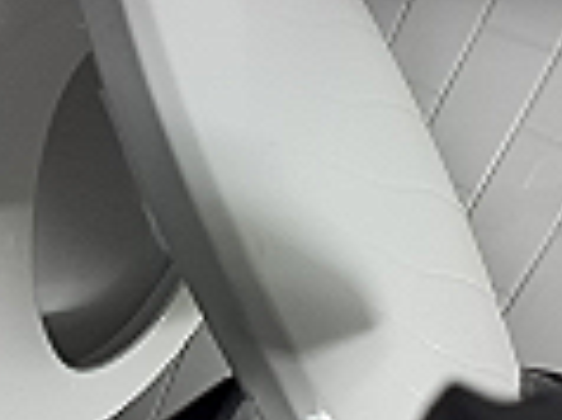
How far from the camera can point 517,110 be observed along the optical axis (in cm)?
39.9

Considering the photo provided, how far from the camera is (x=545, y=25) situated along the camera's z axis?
384mm

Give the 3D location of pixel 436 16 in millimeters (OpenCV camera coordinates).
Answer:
(159, -198, 427)

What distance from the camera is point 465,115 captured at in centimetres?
42.2

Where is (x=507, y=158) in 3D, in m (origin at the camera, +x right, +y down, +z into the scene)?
(0.225, -0.052, 0.406)

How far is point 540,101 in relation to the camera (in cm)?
39.1

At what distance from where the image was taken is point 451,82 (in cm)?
42.6

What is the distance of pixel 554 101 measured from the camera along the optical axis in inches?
15.22

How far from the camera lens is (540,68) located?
38.7cm

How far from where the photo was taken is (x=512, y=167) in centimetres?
40.6

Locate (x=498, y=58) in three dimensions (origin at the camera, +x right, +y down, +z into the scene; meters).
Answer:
(0.212, -0.148, 0.403)

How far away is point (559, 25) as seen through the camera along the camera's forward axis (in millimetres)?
379
